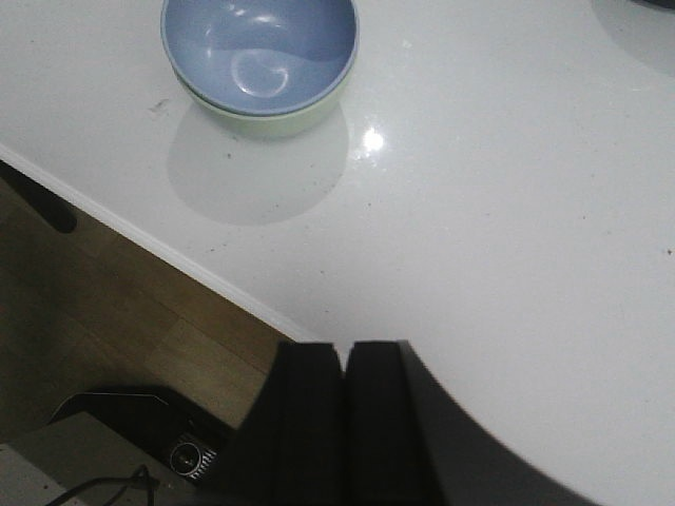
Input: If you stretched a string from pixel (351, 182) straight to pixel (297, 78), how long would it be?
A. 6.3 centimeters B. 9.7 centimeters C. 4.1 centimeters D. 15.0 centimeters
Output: B
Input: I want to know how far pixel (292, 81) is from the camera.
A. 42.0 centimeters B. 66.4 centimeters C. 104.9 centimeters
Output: A
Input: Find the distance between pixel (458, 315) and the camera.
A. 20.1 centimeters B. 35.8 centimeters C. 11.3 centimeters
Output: B
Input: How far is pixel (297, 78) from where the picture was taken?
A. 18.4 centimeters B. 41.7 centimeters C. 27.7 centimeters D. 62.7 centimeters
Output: B
